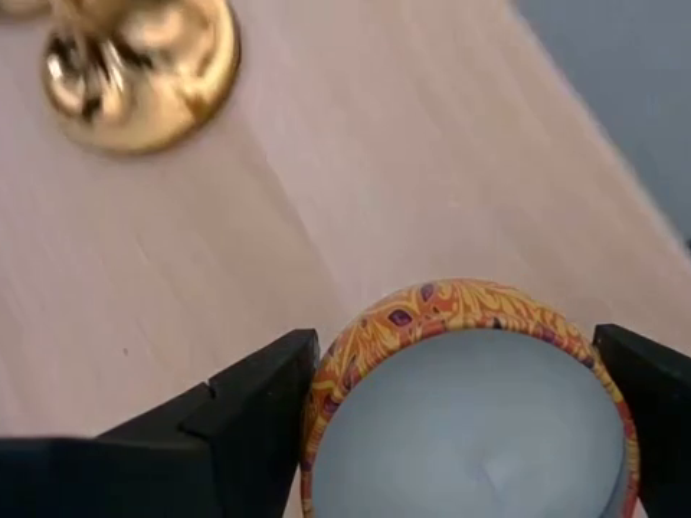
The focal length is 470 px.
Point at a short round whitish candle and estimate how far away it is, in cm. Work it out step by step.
Pixel: (470, 422)
Edge pixels: (310, 398), (621, 398)
Apparent size = 621 - 310 = 311 px
Physical size ≈ 5.3 cm
Depth = focal length × physical size / apparent size = 470 × 5.3 / 311 = 8.0 cm
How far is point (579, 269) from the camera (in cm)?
13.0
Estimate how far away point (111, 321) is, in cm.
14.3
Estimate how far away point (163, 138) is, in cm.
14.6
